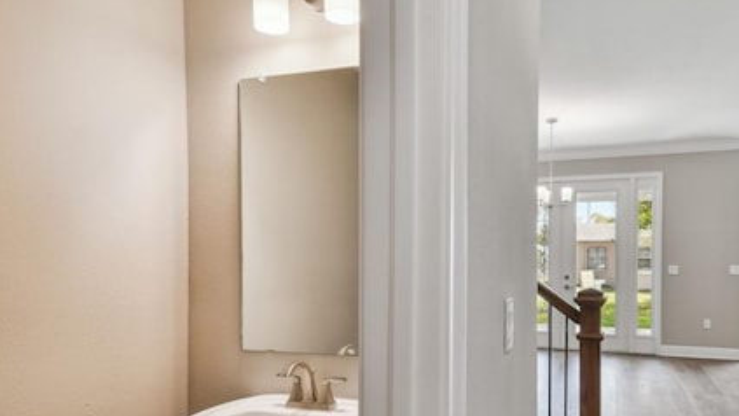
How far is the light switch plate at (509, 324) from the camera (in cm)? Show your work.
Edges: (509, 297), (509, 353)
True size ≈ 11.1 cm
Size in the image = 353 - 297 = 56 px
Focal length ≈ 500 px
Depth = focal length · true size / size in the image = 500 · 11.1 / 56 = 99.1 cm
